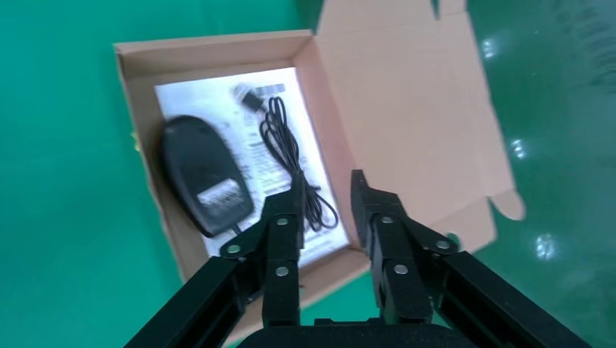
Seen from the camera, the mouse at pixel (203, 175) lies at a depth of 10.6 inches.
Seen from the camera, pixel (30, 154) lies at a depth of 9.3 inches.
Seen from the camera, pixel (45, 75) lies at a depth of 9.8 inches.
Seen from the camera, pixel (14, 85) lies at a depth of 9.4 inches.
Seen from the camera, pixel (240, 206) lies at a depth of 11.2 inches.
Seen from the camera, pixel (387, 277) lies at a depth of 3.2 inches.
